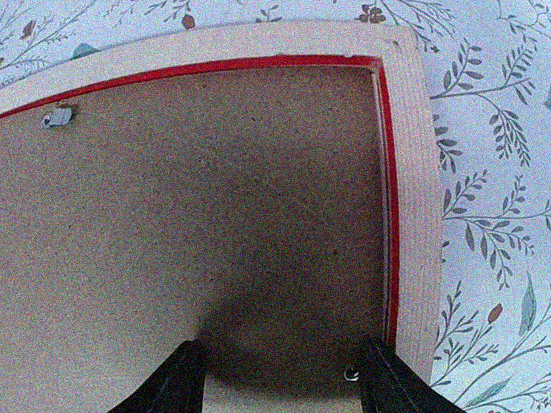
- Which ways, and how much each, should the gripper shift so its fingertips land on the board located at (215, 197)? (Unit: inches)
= left 0.9 / up 1.9 / forward 1.1
